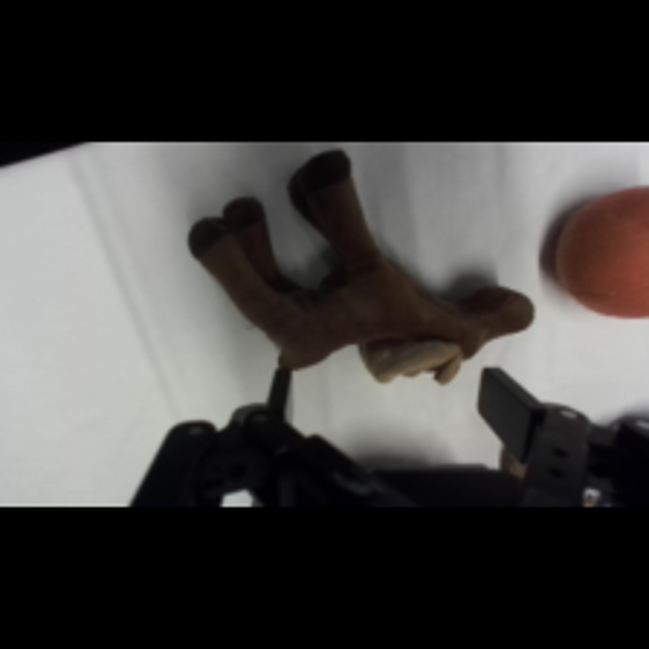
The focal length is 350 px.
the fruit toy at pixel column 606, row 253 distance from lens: 23.5 centimetres
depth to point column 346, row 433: 31.7 centimetres
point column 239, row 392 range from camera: 29.4 centimetres
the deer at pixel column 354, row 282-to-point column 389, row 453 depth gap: 10.1 centimetres
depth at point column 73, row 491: 30.6 centimetres
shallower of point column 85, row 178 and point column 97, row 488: Point column 85, row 178
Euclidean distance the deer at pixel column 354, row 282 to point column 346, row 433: 15.4 centimetres
